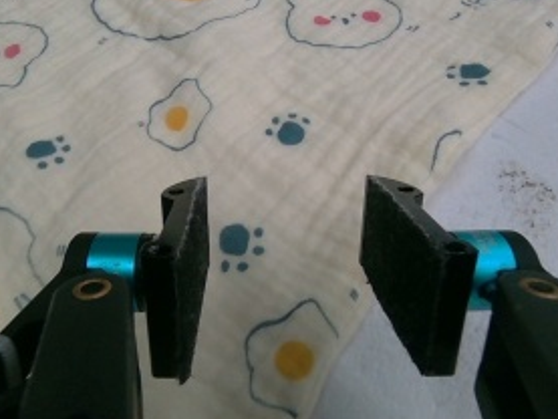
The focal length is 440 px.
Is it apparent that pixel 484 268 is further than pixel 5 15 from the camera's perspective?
No

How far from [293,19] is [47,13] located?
0.119m

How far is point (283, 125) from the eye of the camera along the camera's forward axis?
16.2 cm

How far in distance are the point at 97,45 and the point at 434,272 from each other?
17.6 centimetres

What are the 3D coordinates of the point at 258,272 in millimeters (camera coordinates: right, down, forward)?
(-6, 19, 130)

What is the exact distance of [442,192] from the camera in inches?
5.78

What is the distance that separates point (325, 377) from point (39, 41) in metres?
0.185

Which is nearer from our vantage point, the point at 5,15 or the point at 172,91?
the point at 172,91

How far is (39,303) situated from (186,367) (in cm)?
2.8

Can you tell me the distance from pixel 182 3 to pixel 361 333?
170mm

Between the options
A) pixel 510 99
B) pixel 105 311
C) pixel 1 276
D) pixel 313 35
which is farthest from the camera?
pixel 313 35

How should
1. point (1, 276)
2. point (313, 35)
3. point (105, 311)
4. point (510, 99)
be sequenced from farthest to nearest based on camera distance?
point (313, 35), point (510, 99), point (1, 276), point (105, 311)

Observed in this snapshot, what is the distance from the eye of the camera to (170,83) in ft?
0.568

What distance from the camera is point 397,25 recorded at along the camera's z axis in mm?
194

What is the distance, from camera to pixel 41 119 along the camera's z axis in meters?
0.162

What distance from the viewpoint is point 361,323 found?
0.404 feet

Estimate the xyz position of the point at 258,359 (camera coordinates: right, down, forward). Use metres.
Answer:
(-0.006, 0.040, 0.117)

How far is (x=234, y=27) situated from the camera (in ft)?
0.633

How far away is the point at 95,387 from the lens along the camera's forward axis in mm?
48

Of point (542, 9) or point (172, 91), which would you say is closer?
point (172, 91)

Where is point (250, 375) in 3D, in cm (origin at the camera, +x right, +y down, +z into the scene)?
(-0.8, 4.3, 11.5)

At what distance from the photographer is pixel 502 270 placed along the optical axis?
0.076m

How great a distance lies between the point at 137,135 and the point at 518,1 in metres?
0.179
